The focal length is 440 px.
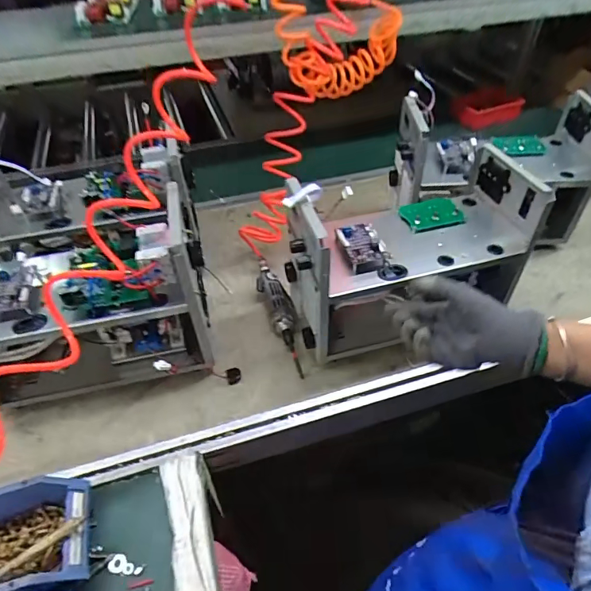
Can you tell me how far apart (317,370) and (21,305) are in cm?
46.6

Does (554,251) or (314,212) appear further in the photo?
(554,251)

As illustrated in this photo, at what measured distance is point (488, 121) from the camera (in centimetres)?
137.6

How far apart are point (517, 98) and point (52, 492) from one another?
1541 mm

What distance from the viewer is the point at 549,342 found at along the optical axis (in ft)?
1.446

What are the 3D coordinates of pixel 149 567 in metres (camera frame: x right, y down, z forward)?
(-0.180, 0.336, 0.546)

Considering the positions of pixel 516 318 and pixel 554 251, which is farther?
pixel 554 251

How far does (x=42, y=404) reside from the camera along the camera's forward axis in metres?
0.734

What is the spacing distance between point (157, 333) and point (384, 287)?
0.375 meters

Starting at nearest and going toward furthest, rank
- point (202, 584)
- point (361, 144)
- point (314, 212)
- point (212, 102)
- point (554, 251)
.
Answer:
point (202, 584) < point (314, 212) < point (554, 251) < point (361, 144) < point (212, 102)

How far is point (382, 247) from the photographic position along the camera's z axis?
26.91 inches

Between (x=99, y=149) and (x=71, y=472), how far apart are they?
160.6 cm

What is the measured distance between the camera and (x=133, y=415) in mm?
722

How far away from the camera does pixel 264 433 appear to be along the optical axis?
0.695m

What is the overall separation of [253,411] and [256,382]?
0.057 m

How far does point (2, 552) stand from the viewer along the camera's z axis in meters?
0.546

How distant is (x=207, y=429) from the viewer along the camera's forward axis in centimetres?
70.0

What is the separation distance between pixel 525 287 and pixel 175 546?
770 mm

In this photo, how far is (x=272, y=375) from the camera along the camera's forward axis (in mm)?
774

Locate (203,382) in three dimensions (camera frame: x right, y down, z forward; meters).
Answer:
(-0.157, 0.149, 0.759)

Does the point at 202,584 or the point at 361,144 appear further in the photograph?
the point at 361,144

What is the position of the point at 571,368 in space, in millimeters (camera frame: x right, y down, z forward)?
(269, 72, 431)

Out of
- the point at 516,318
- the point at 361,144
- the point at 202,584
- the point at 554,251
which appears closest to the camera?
the point at 516,318
